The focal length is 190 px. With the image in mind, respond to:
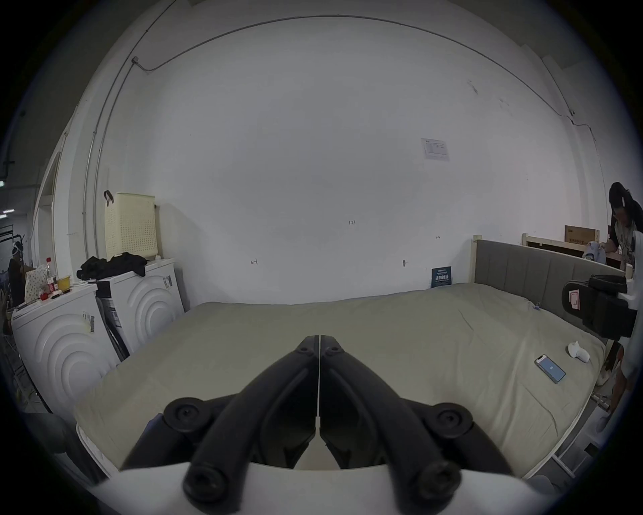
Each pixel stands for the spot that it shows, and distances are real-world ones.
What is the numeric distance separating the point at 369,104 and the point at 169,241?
1753 mm

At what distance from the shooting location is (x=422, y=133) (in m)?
1.03

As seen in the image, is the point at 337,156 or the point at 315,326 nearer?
the point at 315,326

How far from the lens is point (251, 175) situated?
108.0 cm

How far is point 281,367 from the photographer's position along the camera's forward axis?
0.08 metres

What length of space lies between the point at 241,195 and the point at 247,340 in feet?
2.82

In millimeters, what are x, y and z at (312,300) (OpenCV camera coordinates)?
(-59, 271, 1207)

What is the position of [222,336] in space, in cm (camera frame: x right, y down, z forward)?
(-45.2, 35.3, 74.2)

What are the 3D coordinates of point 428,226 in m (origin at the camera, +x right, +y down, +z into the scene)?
(0.710, -0.216, 1.136)

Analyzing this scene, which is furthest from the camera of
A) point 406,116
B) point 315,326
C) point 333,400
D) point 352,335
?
point 406,116

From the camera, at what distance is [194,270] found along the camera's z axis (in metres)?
1.18

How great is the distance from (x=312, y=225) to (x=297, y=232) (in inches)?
3.98

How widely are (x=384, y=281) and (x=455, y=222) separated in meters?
0.68

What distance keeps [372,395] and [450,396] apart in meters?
0.53

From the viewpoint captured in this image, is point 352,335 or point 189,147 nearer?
point 352,335

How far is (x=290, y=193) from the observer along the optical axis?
1.10m

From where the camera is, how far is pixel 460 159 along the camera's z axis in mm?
1050

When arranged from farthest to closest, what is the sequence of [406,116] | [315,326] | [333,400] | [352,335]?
[406,116] → [315,326] → [352,335] → [333,400]

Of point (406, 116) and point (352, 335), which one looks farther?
point (406, 116)

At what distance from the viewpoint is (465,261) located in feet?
3.85

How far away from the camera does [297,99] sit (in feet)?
3.23

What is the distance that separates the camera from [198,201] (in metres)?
1.10

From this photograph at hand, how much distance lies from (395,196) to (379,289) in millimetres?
609
